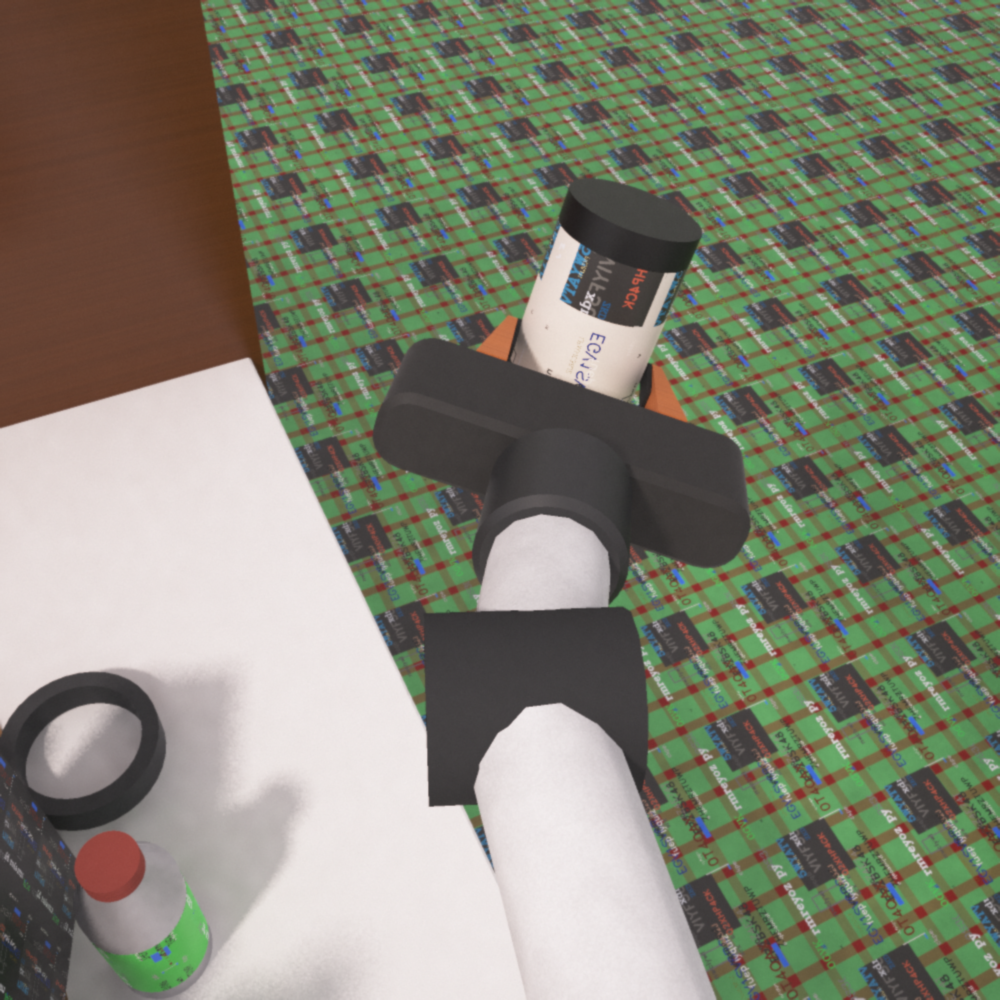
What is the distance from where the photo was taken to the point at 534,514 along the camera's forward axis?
0.37m

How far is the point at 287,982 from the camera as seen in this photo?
0.63 metres

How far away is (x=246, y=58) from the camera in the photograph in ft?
9.28

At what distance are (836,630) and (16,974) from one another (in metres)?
1.53

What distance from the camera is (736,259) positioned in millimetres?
2424

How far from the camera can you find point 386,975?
24.89 inches

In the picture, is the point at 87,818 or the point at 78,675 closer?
the point at 87,818

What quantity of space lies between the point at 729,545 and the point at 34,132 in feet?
1.76

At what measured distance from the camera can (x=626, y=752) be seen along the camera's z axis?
0.989ft

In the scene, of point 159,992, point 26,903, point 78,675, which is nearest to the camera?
point 26,903

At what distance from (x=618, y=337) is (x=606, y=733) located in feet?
0.80

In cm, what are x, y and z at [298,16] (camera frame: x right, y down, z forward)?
(-54.0, -129.7, 296.5)

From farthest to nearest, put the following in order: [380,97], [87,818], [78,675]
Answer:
[380,97] > [78,675] > [87,818]

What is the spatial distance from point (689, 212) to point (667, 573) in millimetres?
1007

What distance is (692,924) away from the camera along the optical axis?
1.54 m

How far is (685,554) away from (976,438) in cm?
189.3

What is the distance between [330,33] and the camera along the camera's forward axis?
292.0cm

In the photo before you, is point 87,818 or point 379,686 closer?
point 87,818

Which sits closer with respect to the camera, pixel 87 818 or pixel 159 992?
pixel 159 992

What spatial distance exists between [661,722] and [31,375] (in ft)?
3.80

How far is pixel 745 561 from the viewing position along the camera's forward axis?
192.3cm

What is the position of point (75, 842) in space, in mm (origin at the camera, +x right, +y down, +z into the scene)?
(-258, 208, 671)

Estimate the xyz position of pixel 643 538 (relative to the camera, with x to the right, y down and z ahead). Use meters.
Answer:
(0.057, 0.015, 0.436)
